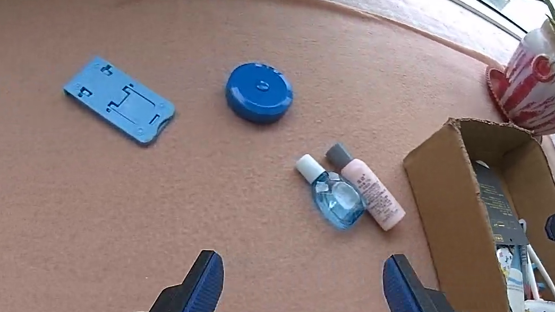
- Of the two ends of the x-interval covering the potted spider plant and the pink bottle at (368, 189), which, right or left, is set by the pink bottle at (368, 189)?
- Left
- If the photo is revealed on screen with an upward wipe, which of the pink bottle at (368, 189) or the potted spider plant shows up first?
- The pink bottle
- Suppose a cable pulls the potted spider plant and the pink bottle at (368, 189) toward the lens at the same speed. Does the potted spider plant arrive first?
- No
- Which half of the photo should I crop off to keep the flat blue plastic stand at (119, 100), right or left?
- Right
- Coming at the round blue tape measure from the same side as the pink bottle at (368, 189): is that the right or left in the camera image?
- Right
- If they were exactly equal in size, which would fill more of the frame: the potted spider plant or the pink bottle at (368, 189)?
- The pink bottle
